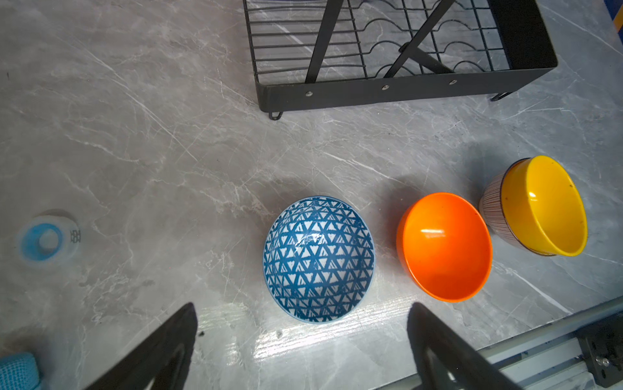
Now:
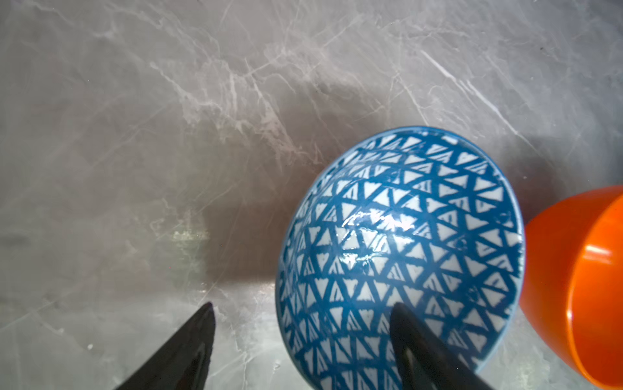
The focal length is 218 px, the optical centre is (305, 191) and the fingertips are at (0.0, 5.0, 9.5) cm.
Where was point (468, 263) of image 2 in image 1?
[358, 249]
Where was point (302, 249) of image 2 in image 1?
[277, 259]
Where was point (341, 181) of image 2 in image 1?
[290, 223]
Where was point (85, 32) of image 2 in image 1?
[173, 185]
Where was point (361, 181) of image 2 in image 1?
[302, 221]
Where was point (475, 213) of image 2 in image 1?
[352, 225]
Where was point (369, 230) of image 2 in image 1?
[314, 245]
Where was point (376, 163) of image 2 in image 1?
[304, 212]
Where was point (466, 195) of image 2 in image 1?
[345, 217]
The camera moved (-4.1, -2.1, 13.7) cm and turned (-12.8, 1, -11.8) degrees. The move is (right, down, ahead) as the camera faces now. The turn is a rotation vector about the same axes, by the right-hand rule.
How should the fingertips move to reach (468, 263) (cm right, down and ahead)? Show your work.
In image 1: (358, 249)
Lens distortion: small
Corrected for the turn = (358, 249) rotated by (12.8, -1, 11.8) degrees = (345, 208)
Shift in x = 345 - 468 = -123 px
Pixels from centre = 345 - 305 = 40 px
Depth = (focal length * move right - pixels from centre * move ahead) / shift = (218 * (-4.1) - 40 * 13.7) / (-123) = (-893.8 - 548) / (-123) = -1441.8 / (-123) = 11.7 cm
Right of the camera ≈ 8.8 cm
Down from the camera ≈ 3.6 cm
Offset = (right, down, depth) - fingertips = (8.8, 3.6, 11.7) - (0.0, 5.0, 9.5) = (8.8, -1.4, 2.2) cm
Between the fingers? no
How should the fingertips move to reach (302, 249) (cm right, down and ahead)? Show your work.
In image 1: (277, 259)
Lens distortion: small, but non-square pixels can throw off triangulation
Estimated depth ≈ 11.1 cm
Right of the camera ≈ -0.2 cm
Down from the camera ≈ 2.8 cm
Offset = (right, down, depth) - fingertips = (-0.2, 2.8, 11.1) - (0.0, 5.0, 9.5) = (-0.2, -2.2, 1.6) cm
Between the fingers? no
